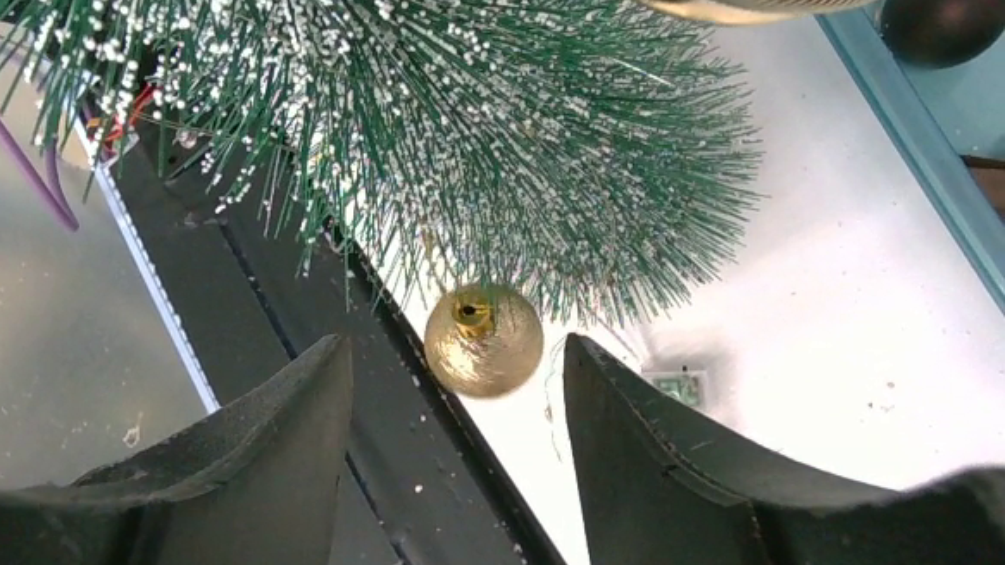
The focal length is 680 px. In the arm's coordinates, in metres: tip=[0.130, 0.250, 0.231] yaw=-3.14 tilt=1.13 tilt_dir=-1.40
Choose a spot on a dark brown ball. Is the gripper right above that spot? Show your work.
Dark brown ball: at (945, 18)
Going straight down, the gripper lands at: (602, 389)
Gap right in the image ~ 0.157 m
Gap up in the image ~ 0.148 m
Image right, in the arm's axes = (cos(yaw), sin(yaw)) = (cos(-3.14), sin(-3.14)) = (-1.000, -0.002)
Image up, in the arm's axes = (-sin(yaw), cos(yaw)) = (0.002, -1.000)
Move = gap right * image right + gap up * image up = 0.157 * (-1.000, -0.002) + 0.148 * (0.002, -1.000) = (-0.157, -0.148) m
Target = tip + move = (0.130, 0.250) + (-0.157, -0.148) = (-0.027, 0.102) m
Length of the move = sqrt((-0.157)**2 + (-0.148)**2) = 0.216 m
Lined up (within 0.02 m)? 0.216 >= 0.02, so no
